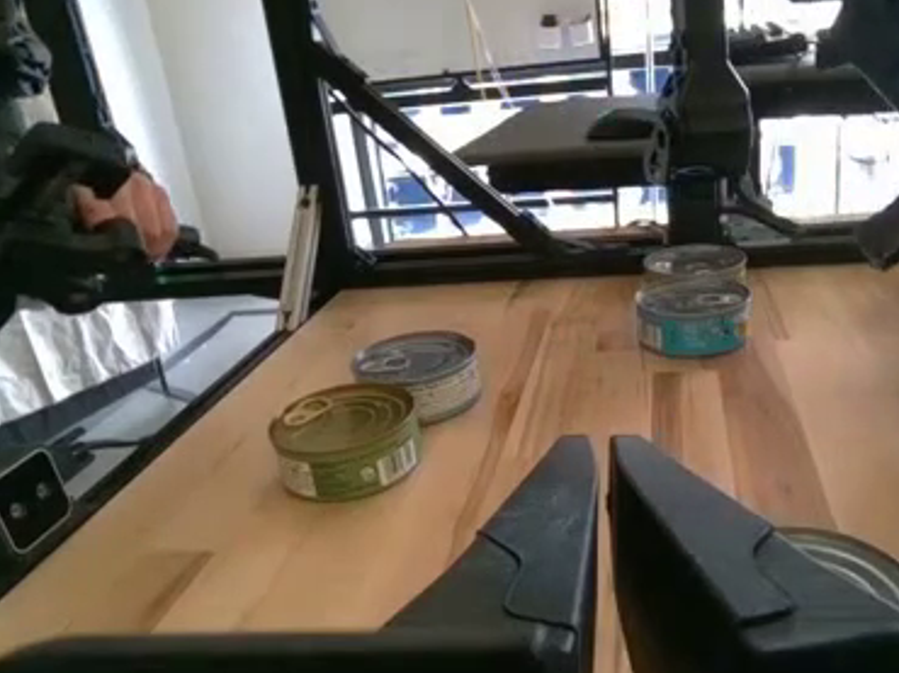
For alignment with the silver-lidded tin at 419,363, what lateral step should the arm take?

9.1 cm to the left

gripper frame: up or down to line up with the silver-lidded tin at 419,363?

down

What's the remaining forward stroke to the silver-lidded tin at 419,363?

approximately 39.0 cm

